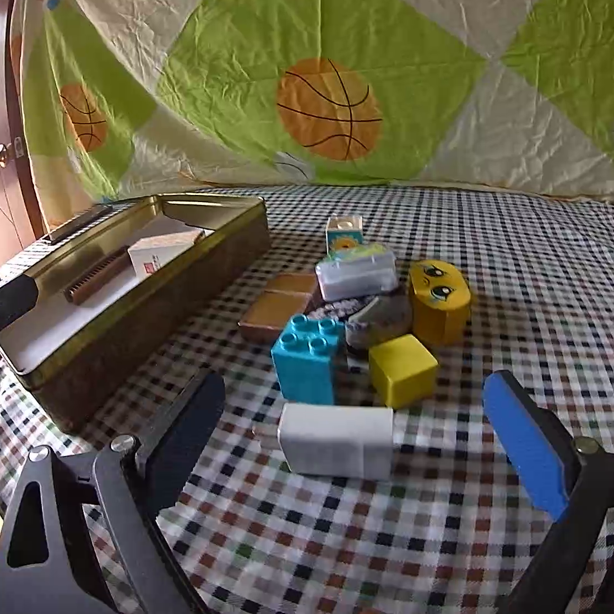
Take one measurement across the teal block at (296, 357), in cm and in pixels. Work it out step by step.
Physical size: about 3.4 cm
Endpoints: (271, 354), (337, 364)
Apparent size = sqrt((337 - 271)^2 + (364 - 354)^2) = 67 px
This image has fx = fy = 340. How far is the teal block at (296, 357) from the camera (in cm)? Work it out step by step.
Depth = focal length * physical size / apparent size = 340 * 3.4 / 67 = 17.3 cm
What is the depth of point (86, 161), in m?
0.510
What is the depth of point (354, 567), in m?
0.101
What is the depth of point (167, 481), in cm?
6.4
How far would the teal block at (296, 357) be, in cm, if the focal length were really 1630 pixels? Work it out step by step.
Depth = focal length * physical size / apparent size = 1630 * 3.4 / 67 = 82.7 cm
